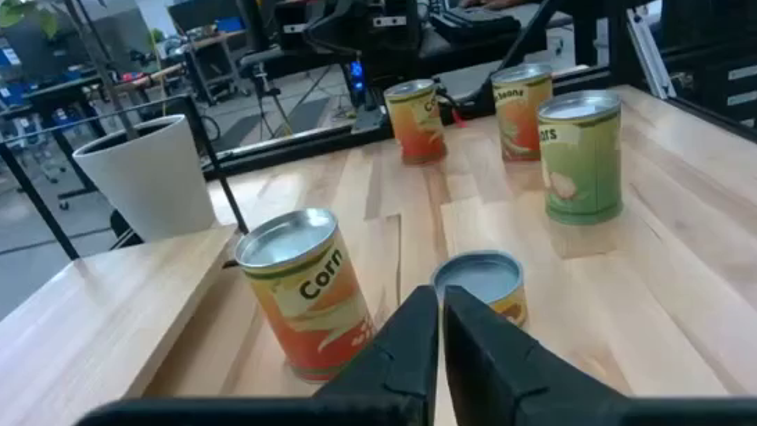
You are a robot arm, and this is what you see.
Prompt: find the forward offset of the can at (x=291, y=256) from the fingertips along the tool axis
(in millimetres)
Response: 150 millimetres

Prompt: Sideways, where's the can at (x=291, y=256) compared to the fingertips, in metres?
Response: left 0.075 metres

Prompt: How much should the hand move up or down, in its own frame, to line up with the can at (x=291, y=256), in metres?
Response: down 0.053 metres

